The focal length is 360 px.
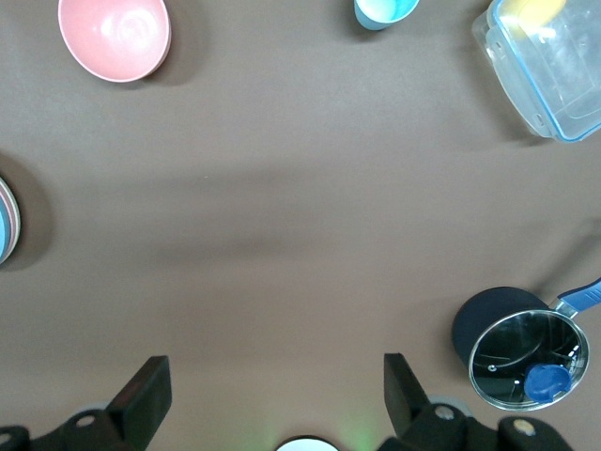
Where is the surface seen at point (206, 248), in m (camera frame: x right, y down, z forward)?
(-0.154, 0.034, 0.580)

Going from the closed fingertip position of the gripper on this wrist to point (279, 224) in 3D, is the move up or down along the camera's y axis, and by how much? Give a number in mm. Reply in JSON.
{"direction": "up", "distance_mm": 64}

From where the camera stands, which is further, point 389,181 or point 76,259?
point 76,259

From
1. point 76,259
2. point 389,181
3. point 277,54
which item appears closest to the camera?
point 277,54

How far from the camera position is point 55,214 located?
57.1 centimetres

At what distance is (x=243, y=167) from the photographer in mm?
547

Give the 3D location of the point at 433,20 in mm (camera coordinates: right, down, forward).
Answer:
(177, -281, 490)

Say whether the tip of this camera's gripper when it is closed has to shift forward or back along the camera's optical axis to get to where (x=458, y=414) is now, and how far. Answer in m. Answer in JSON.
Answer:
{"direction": "back", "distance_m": 0.061}

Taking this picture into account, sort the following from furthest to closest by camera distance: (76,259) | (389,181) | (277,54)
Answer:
(76,259)
(389,181)
(277,54)

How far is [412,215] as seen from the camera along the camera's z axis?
0.562 meters

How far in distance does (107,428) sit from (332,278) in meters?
0.502

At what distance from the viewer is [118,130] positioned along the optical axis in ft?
1.761

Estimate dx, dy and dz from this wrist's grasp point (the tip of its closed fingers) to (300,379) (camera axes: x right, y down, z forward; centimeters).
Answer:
(0.7, 20.9, 47.5)

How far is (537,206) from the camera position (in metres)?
0.552

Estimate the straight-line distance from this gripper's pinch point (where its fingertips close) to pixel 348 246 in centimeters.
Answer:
42.1

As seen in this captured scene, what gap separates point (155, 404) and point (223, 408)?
59.5 centimetres

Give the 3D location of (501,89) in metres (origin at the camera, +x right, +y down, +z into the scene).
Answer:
(0.283, -0.195, 0.512)

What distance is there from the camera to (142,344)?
2.062 ft

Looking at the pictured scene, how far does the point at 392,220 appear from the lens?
1.851ft

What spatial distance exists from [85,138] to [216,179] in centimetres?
20.4

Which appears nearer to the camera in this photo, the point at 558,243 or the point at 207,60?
the point at 207,60

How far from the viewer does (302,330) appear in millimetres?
614

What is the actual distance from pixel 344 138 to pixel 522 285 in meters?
0.376

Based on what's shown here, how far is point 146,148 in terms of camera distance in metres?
0.543

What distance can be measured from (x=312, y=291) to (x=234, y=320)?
0.142m

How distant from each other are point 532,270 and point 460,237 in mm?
134
